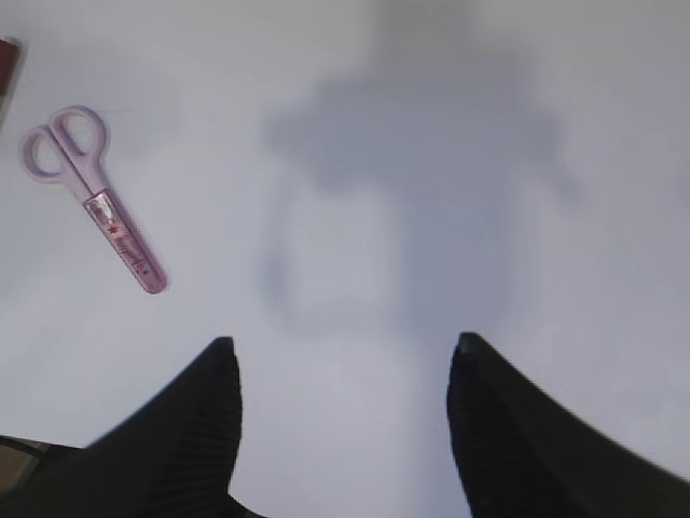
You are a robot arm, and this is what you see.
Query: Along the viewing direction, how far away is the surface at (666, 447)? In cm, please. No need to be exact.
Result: 31 cm
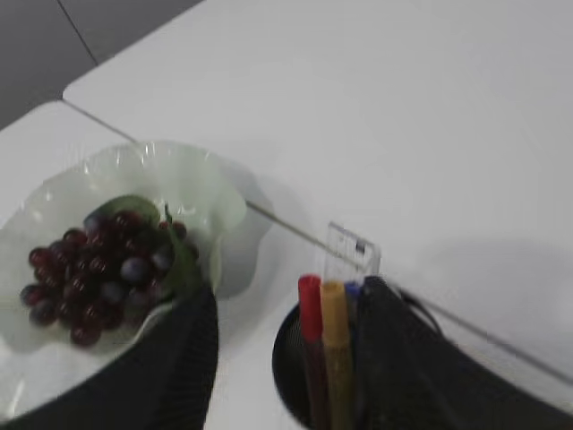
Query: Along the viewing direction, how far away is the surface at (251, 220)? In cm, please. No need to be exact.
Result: 41 cm
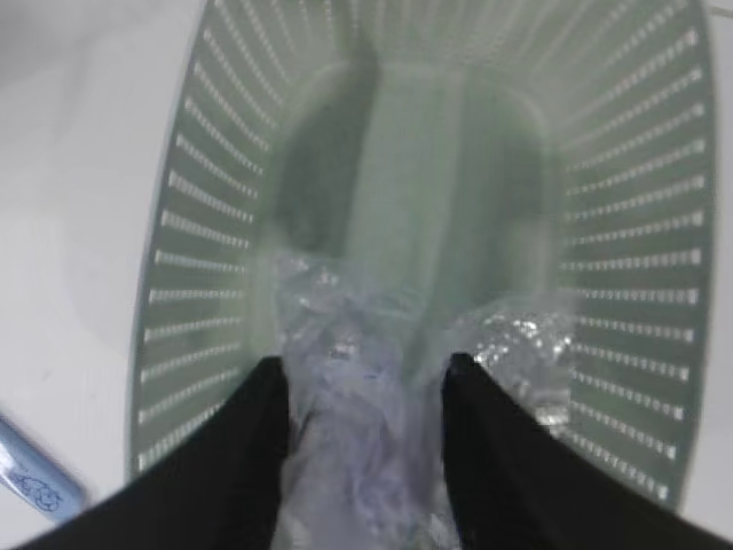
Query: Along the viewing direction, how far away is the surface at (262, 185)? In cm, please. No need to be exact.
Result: 25 cm
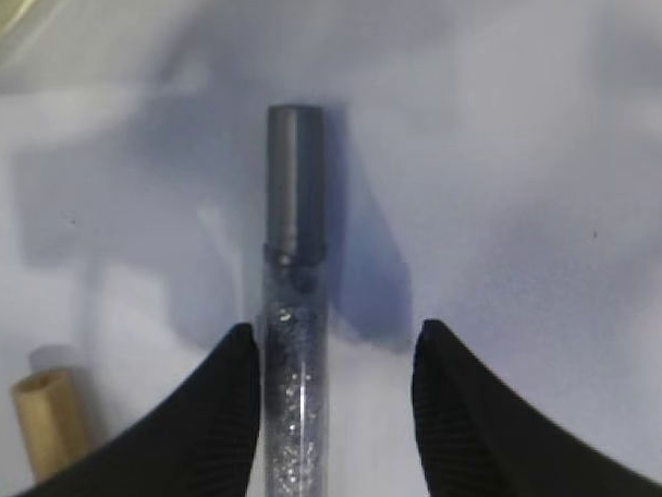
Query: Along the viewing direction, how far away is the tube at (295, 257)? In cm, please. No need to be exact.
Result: 11 cm
